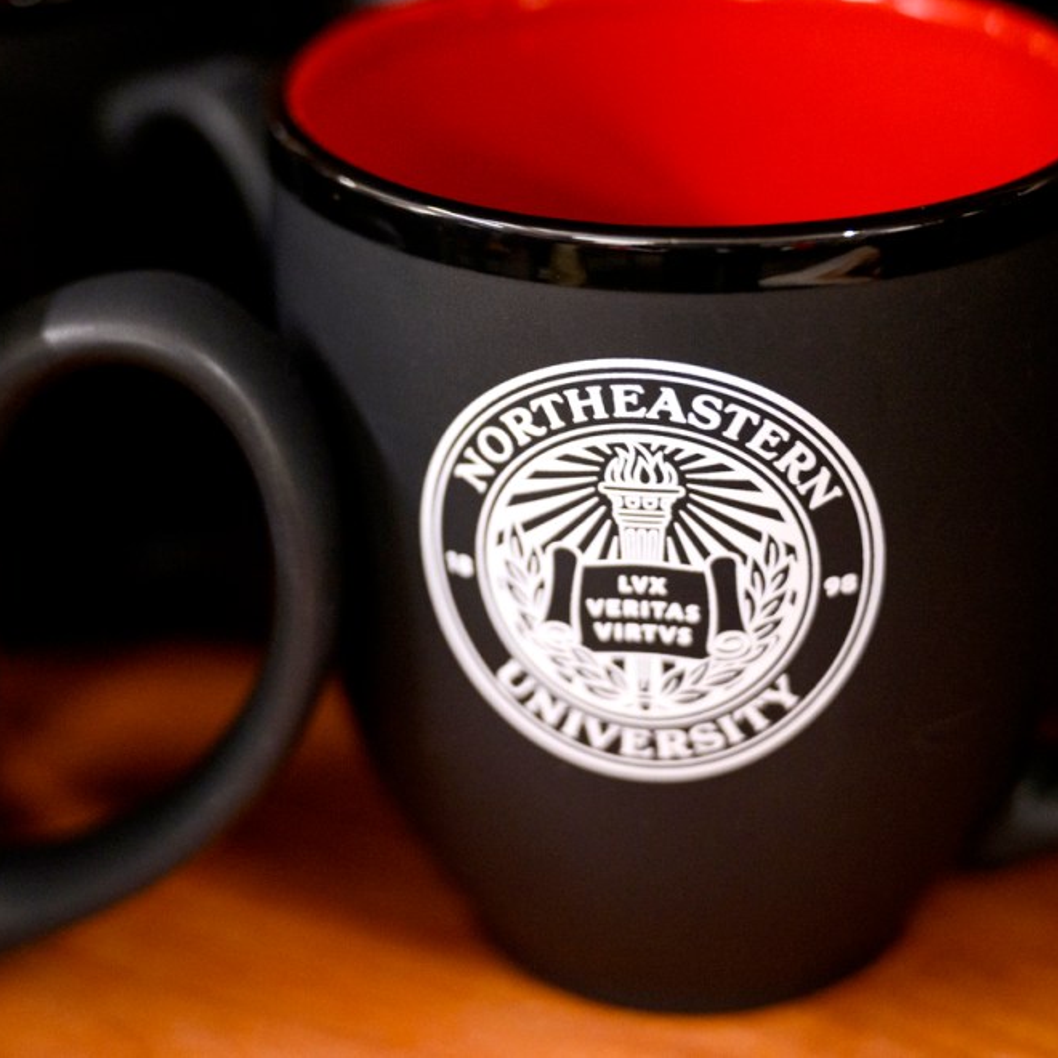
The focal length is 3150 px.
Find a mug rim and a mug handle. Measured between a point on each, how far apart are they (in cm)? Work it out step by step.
Mug rim: pixel (707, 241), depth ~ 33.2 cm
Mug handle: pixel (300, 585), depth ~ 35.8 cm
Gap in the image plane ~ 5.8 cm
Depth gap = 35.8 - 33.2 = 2.6 cm
Straight-line distance = sqrt(gap in the image plane**2 + depth gap**2) = sqrt(5.8**2 + 2.6**2) = 6.4 cm
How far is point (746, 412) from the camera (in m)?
0.34
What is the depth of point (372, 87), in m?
0.40
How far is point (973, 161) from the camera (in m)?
0.40
